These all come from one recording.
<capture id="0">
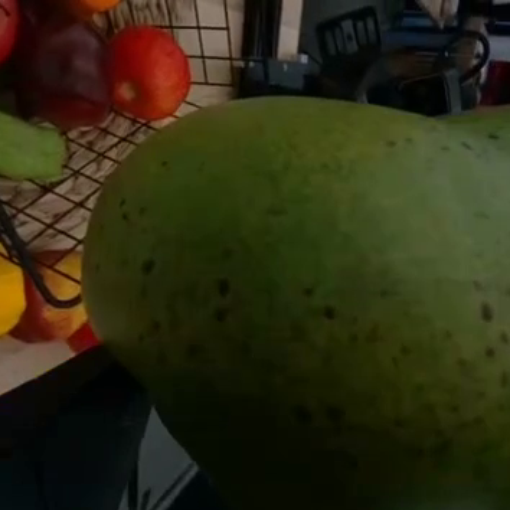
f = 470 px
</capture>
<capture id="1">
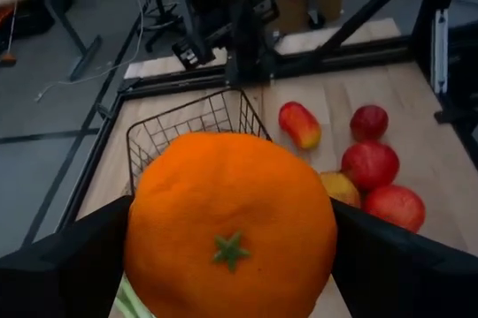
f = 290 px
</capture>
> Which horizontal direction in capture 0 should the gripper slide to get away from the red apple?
right
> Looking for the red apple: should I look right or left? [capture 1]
right
